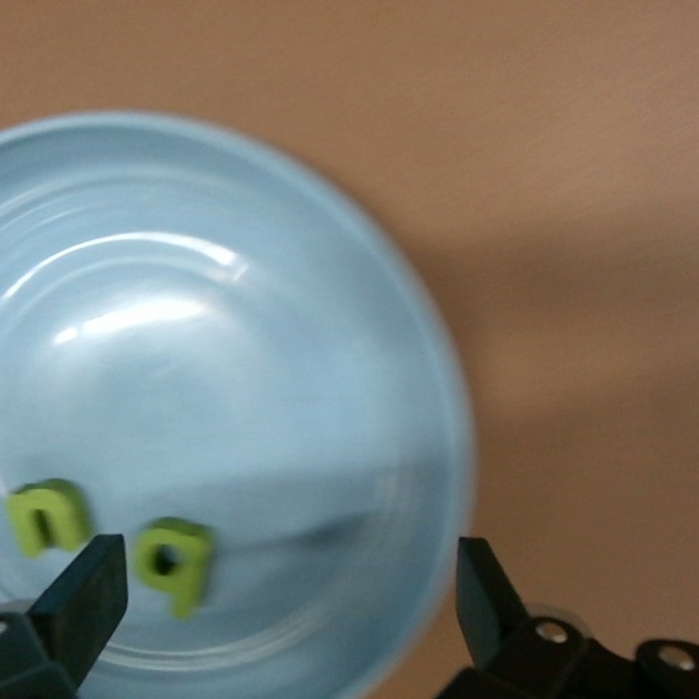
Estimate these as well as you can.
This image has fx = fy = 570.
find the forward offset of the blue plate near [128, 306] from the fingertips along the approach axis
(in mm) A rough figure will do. About 22 millimetres
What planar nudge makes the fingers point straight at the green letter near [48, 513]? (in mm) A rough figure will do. Left by 81 millimetres and up by 9 millimetres
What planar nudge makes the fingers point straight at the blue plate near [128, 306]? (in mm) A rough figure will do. Left by 53 millimetres and up by 76 millimetres
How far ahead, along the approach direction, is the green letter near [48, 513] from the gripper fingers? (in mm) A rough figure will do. About 20 millimetres
